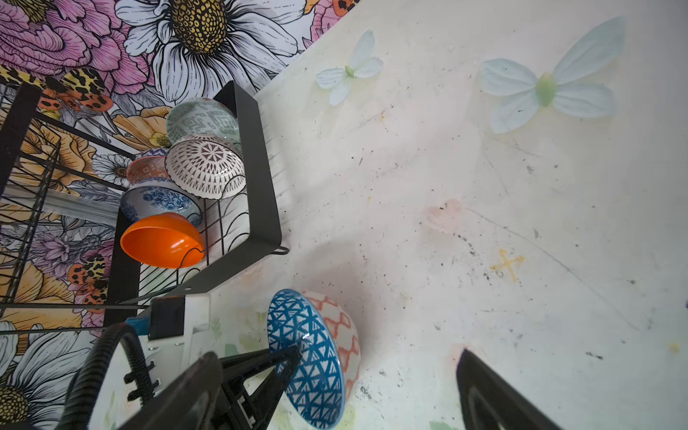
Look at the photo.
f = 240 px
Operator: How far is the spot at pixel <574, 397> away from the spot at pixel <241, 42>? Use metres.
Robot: 0.589 m
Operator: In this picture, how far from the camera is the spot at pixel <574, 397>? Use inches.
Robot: 6.7 in
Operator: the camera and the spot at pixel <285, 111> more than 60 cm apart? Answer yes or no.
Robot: no
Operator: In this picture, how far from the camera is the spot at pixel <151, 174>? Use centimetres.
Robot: 39.8 cm
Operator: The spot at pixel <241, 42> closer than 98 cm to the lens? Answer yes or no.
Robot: yes
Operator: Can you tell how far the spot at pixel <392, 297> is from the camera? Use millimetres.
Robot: 252 mm
